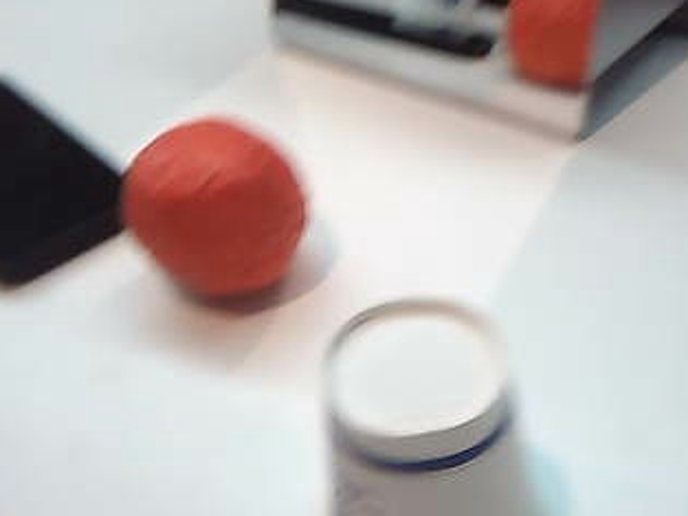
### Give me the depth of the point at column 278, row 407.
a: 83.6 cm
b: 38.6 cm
b: 38.6 cm

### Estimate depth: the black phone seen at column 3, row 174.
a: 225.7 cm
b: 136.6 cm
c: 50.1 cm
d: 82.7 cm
c: 50.1 cm

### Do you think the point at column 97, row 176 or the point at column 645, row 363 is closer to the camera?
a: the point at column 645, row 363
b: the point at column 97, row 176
a: the point at column 645, row 363

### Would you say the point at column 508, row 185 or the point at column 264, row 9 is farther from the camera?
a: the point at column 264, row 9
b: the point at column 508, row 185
a: the point at column 264, row 9

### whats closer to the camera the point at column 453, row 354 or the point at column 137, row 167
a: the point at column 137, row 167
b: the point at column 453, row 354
b: the point at column 453, row 354

